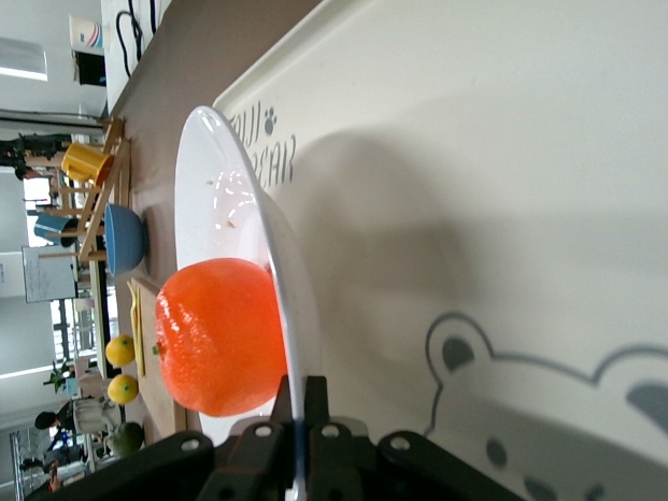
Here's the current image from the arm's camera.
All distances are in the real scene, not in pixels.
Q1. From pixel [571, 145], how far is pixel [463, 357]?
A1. 0.085 m

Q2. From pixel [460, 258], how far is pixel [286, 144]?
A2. 0.155 m

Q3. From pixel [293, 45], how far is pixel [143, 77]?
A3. 0.516 m

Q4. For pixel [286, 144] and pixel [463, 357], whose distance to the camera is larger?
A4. Pixel [286, 144]

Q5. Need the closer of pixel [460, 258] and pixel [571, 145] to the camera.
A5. Pixel [571, 145]

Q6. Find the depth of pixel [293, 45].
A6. 0.251 m

